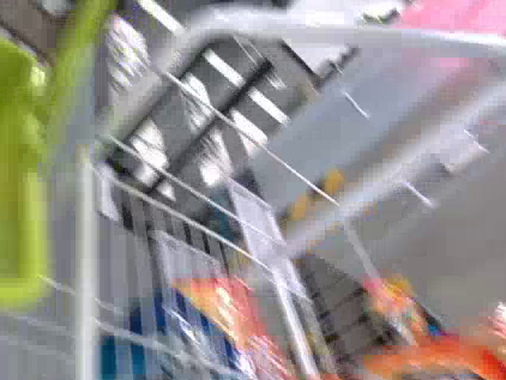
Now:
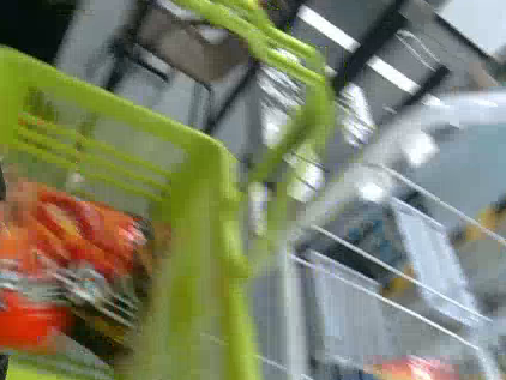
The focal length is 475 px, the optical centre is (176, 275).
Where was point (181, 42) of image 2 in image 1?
[19, 9]
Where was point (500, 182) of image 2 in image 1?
[316, 169]
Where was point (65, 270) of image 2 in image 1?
out of view
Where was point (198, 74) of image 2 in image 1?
[38, 45]
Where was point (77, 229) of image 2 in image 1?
out of view
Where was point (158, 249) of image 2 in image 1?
out of view
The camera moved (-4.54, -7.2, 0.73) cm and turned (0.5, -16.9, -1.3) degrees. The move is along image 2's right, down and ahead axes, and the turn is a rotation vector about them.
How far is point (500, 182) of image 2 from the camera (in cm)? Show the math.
Same point in image 1: (316, 169)
Lens distortion: small
With the camera's turn undone = (316, 169) rotated by (-0.5, 16.9, 1.3) degrees = (491, 163)
Parallax in y = 163 - 182 = -19 px
Pixels from centre = 163 - 275 = -112 px
Depth = (focal length * move down - pixels from centre * move ahead) / parallax = (475 * (-7.2) - (-112) * 0.73) / (-19) = (-3420 - (-81.76)) / (-19) = -3338.24 / (-19) = 175.7 cm
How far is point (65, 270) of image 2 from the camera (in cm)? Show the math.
Same point in image 1: out of view, so can't triangulate
Depth by eye: about 41.0 cm
